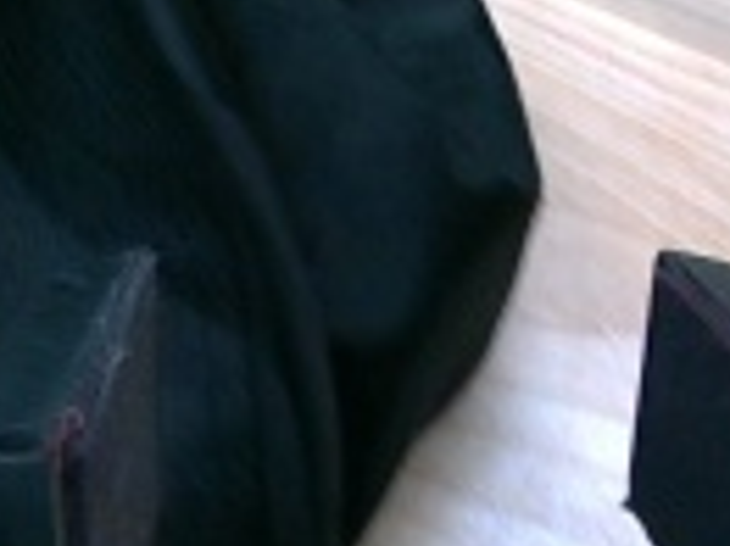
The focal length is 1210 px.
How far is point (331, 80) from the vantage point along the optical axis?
0.486 ft

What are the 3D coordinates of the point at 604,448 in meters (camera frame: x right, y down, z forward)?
(0.035, 0.026, 0.177)

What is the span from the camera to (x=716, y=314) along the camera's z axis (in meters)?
0.093

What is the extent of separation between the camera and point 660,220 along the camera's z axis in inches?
7.91

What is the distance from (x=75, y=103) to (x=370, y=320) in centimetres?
4.2

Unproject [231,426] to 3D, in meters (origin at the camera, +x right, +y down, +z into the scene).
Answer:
(-0.014, 0.016, 0.121)

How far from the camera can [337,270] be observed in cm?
14.2

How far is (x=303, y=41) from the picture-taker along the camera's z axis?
148mm

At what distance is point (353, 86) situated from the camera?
149 millimetres

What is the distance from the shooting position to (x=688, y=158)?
20.8 centimetres

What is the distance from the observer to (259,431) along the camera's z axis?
4.81 inches

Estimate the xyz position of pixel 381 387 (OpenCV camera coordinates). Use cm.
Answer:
(0.2, 1.4, 14.5)

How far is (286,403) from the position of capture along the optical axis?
12.4 cm
